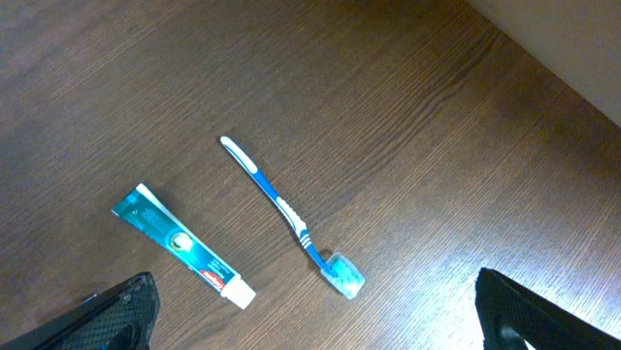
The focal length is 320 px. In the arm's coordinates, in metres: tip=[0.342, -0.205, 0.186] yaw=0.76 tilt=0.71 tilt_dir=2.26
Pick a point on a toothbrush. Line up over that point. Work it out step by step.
Toothbrush: at (286, 213)
Going straight down, the gripper lands at: (295, 272)
Offset right in the image ≈ -0.009 m
Offset up in the image ≈ 0.051 m
Image right, in the arm's axes = (cos(yaw), sin(yaw)) = (cos(0.76), sin(0.76)) = (0.725, 0.689)
Image up, in the arm's axes = (-sin(yaw), cos(yaw)) = (-0.689, 0.725)
Move = offset right × image right + offset up × image up = -0.009 × (0.725, 0.689) + 0.051 × (-0.689, 0.725) = (-0.042, 0.031) m
Goal = tip + move = (0.342, -0.205) + (-0.042, 0.031) = (0.300, -0.174) m
Length of the move = √((-0.042)² + 0.031²) = 0.052 m
Already lined up (within 0.02 m)? 0.052 ≥ 0.02, so no
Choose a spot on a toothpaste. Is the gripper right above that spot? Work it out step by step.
Toothpaste: at (182, 246)
Going straight down, the gripper lands at: (295, 272)
Offset right in the image ≈ -0.096 m
Offset up in the image ≈ 0.021 m
Image right, in the arm's axes = (cos(yaw), sin(yaw)) = (cos(0.76), sin(0.76)) = (0.725, 0.689)
Image up, in the arm's axes = (-sin(yaw), cos(yaw)) = (-0.689, 0.725)
Move = offset right × image right + offset up × image up = -0.096 × (0.725, 0.689) + 0.021 × (-0.689, 0.725) = (-0.084, -0.051) m
Goal = tip + move = (0.342, -0.205) + (-0.084, -0.051) = (0.258, -0.256) m
Length of the move = √((-0.084)² + (-0.051)²) = 0.098 m
Lined up (within 0.02 m)? 0.098 ≥ 0.02, so no
